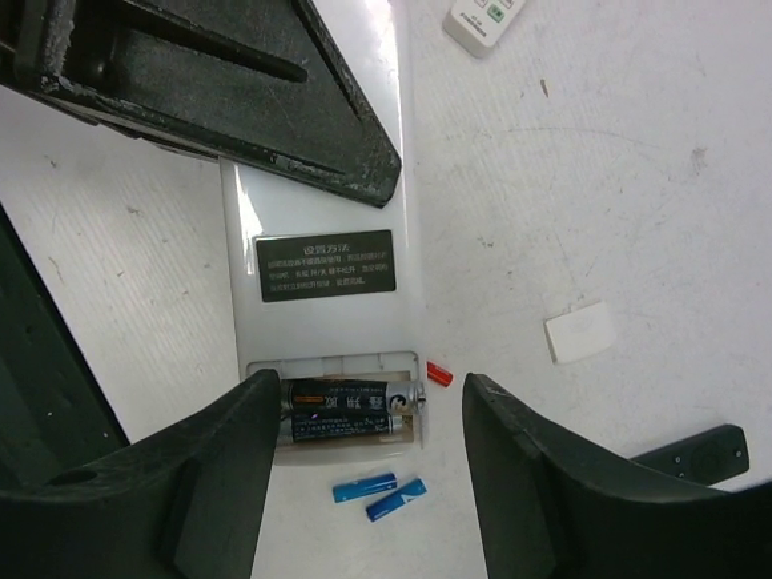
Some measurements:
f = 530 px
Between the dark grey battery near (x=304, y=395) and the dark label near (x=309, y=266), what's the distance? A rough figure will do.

4 centimetres

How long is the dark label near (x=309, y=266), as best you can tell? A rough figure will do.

4 centimetres

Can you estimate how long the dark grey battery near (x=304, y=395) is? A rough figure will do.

4 centimetres

